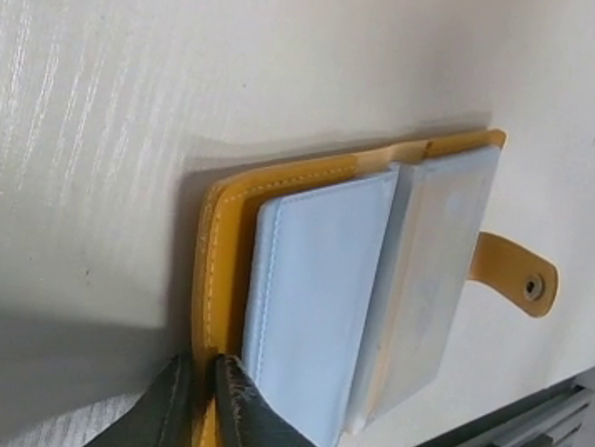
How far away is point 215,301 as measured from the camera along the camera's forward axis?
13.9 centimetres

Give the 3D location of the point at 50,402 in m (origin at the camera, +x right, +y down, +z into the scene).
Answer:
(-0.047, 0.034, 0.118)

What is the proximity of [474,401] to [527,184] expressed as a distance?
0.13 m

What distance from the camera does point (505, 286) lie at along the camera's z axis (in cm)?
26.4

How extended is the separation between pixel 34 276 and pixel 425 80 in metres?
0.13

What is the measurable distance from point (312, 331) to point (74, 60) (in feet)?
0.32

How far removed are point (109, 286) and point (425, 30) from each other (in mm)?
116

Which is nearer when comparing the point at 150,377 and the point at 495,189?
the point at 150,377

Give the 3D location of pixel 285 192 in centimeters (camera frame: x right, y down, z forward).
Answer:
(-0.3, -0.7, 15.0)

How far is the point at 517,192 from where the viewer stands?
302mm

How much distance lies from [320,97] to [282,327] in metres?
0.06

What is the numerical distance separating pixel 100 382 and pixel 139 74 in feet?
0.20

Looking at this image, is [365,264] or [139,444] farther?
[365,264]

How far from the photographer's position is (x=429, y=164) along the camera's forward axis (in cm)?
20.2

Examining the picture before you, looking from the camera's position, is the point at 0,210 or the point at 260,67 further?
the point at 260,67

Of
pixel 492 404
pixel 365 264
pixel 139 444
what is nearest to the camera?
pixel 139 444

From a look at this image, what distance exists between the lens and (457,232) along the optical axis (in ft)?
0.78

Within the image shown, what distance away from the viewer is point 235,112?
13.6 centimetres

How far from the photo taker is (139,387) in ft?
0.45

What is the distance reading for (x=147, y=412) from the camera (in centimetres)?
10.0

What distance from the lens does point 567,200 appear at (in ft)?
1.24

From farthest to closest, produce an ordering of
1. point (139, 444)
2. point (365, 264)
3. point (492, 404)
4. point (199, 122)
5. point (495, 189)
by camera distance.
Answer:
point (492, 404), point (495, 189), point (365, 264), point (199, 122), point (139, 444)

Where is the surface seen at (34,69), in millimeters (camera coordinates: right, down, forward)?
(-39, -23, 96)
